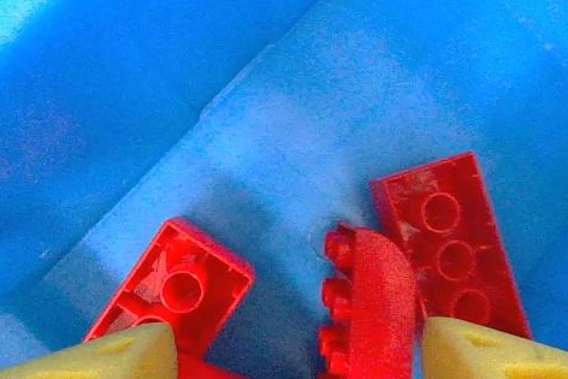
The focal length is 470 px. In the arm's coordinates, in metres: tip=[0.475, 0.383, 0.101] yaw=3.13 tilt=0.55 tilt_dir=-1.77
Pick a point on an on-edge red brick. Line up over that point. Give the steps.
On-edge red brick: pixel (372, 345)
Going straight down, the gripper lands at: (276, 288)
Gap right in the image ≈ 0.025 m
Gap up in the image ≈ -0.013 m
Image right, in the arm's axes = (cos(yaw), sin(yaw)) = (cos(3.13), sin(3.13)) = (-1.000, 0.012)
Image up, in the arm's axes = (-sin(yaw), cos(yaw)) = (-0.012, -1.000)
Move = gap right × image right + gap up × image up = 0.025 × (-1.000, 0.012) + (-0.013) × (-0.012, -1.000) = (-0.025, 0.013) m
Target = tip + move = (0.475, 0.383) + (-0.025, 0.013) = (0.450, 0.396) m
Distance to move = √((-0.025)² + 0.013²) = 0.028 m
Lined up already (within 0.02 m)? 0.028 ≥ 0.02, so no
